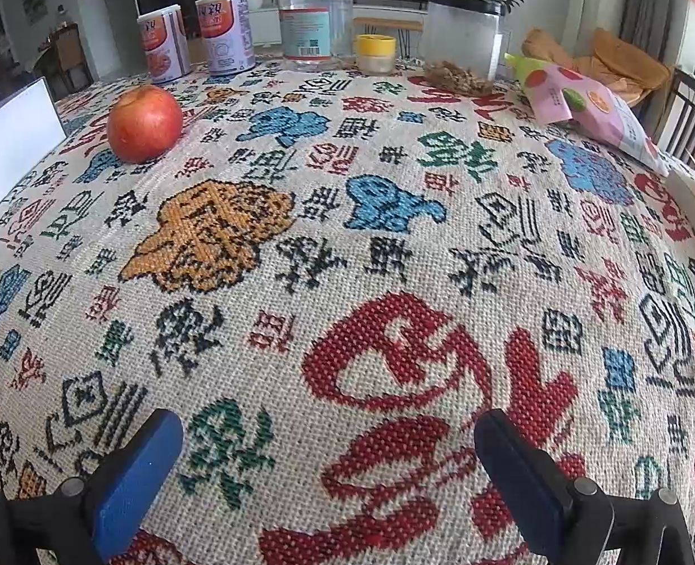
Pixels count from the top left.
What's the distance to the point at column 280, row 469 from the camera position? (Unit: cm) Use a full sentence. The point at column 280, row 469 has a depth from the camera of 10.6 cm.
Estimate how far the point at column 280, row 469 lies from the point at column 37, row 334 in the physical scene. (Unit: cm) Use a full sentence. The distance separating the point at column 37, row 334 and the point at column 280, row 469 is roughly 15.8 cm.
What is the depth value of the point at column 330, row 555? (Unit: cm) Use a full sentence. From the viewpoint of this photo, the point at column 330, row 555 is 8.7 cm away.
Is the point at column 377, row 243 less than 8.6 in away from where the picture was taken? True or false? True.
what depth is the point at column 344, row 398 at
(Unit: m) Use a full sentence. In this image, the depth of the point at column 344, row 398 is roughly 0.124 m.
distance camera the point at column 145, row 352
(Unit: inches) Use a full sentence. Seen from the camera, the point at column 145, row 352 lies at a depth of 5.2 in.
